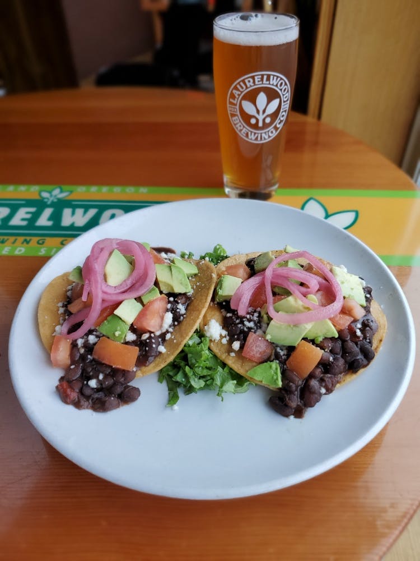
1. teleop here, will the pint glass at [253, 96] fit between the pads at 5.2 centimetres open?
No
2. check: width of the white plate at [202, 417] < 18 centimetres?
No
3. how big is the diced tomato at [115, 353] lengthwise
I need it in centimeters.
3.1 centimetres
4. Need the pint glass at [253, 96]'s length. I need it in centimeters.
16.4 centimetres
